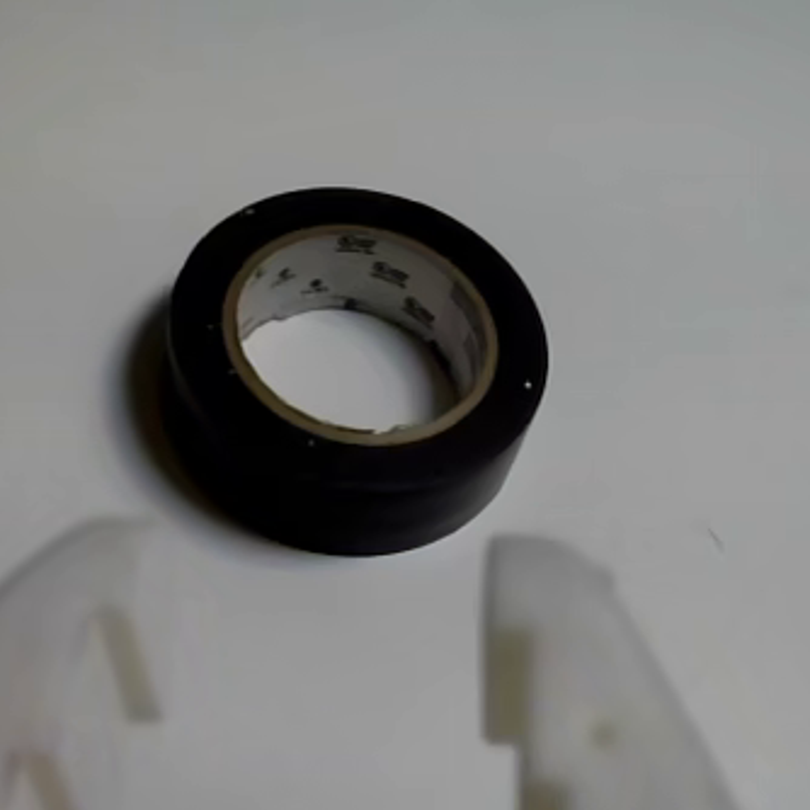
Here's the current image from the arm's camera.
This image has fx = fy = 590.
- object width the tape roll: 15 centimetres
